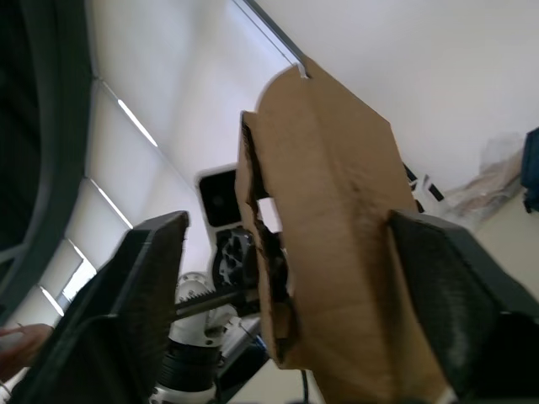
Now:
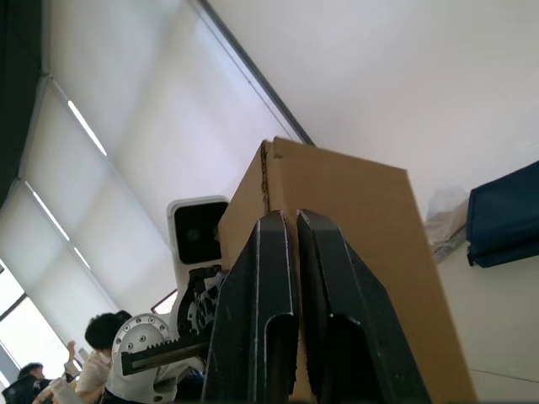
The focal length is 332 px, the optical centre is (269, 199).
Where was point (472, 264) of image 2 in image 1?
[529, 211]
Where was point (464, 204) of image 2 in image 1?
[520, 151]
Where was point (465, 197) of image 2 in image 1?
[522, 143]
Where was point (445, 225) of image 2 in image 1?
[499, 174]
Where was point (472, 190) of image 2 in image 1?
[528, 134]
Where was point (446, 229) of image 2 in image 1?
[500, 178]
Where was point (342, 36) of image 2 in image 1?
out of view
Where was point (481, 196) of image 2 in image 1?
[538, 138]
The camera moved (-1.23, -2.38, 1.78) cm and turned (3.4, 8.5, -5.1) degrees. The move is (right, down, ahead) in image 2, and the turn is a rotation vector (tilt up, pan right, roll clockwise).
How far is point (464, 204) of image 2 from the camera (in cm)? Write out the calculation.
Same point in image 1: (520, 151)
Lens distortion: too large to triangulate
Depth ≈ 63.4 cm
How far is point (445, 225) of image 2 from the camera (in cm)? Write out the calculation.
Same point in image 1: (499, 174)
Lens distortion: small
Corrected for the turn = (499, 174) rotated by (-3.4, -8.5, 5.1) degrees = (433, 212)
Disparity in y = 212 − 225 = -13 px
Pixels from centre = 212 − 199 = 13 px
Depth = (focal length × move down − pixels from centre × move ahead) / disparity = (332 × (-2.38) − 13 × 1.78) / (-13) = (-790.16 − 23.14) / (-13) = -813.3 / (-13) = 62.6 cm
